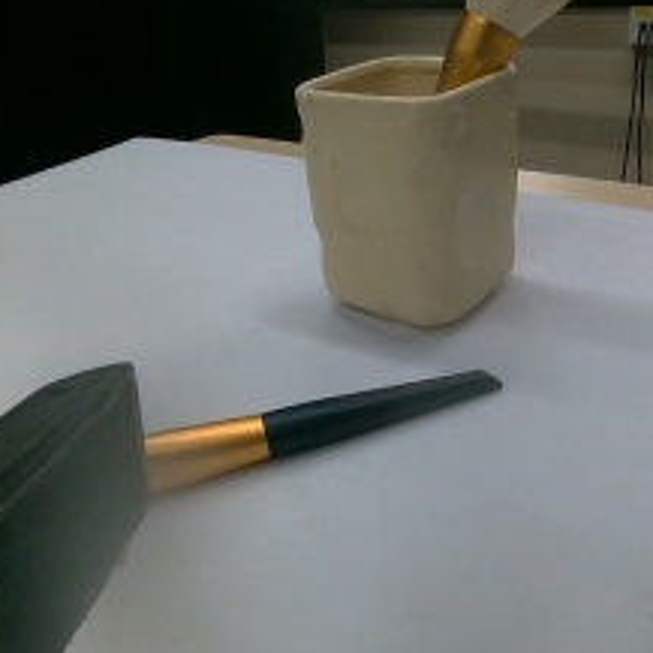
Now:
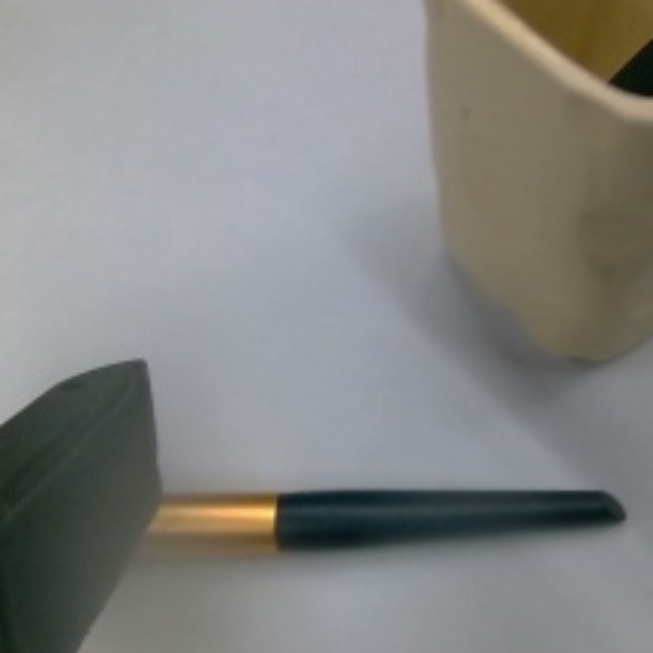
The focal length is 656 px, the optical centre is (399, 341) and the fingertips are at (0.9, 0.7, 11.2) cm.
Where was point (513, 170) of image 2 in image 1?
[367, 179]
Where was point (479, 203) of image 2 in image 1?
[352, 226]
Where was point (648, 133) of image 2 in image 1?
[428, 109]
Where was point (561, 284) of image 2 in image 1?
[412, 248]
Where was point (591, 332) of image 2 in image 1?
[440, 292]
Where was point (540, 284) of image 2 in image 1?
[399, 263]
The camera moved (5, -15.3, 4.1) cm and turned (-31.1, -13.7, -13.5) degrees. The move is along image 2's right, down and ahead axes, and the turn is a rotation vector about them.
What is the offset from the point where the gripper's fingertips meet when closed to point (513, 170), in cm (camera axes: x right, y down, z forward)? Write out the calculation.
Match in image 1: (367, 179)
Lens distortion: small
With the camera's turn undone = (367, 179) rotated by (31.1, 13.7, 13.5) degrees = (657, -308)
Shift in y = -308 − 170 = -478 px
Pixels from centre = -308 − 341 = -649 px
Depth = (focal length × move down − pixels from centre × move ahead) / shift = (656 × (-15.3) − (-649) × 4.1) / (-478) = (-10036.8 − (-2660.9)) / (-478) = -7375.9 / (-478) = 15.4 cm
Right of the camera = (x − centre x) × depth / focal length = (513 − 399) × 15.4 / 656 = 2.7 cm
Down from the camera = (y − centre y) × depth / focal length = (170 − 341) × 15.4 / 656 = -4.0 cm
From the fingertips = (right, down, depth) − fingertips = (2.7, -4.0, 15.4) − (0.9, 0.7, 11.2) = (1.8, -4.7, 4.2) cm
If I closed now, would that point be between the fingertips? no
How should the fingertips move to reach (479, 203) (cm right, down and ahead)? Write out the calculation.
Match in image 1: (352, 226)
Lens distortion: small
With the camera's turn undone = (352, 226) rotated by (31.1, 13.7, 13.5) degrees = (614, -225)
Shift in y = -225 − 203 = -428 px
Pixels from centre = -225 − 341 = -566 px
Depth = (focal length × move down − pixels from centre × move ahead) / shift = (656 × (-15.3) − (-566) × 4.1) / (-428) = (-10036.8 − (-2320.6)) / (-428) = -7716.2 / (-428) = 18.0 cm
Right of the camera = (x − centre x) × depth / focal length = (479 − 399) × 18.0 / 656 = 2.2 cm
Down from the camera = (y − centre y) × depth / focal length = (203 − 341) × 18.0 / 656 = -3.8 cm
From the fingertips = (right, down, depth) − fingertips = (2.2, -3.8, 18.0) − (0.9, 0.7, 11.2) = (1.3, -4.5, 6.8) cm
If I closed now, would that point be between the fingertips? no
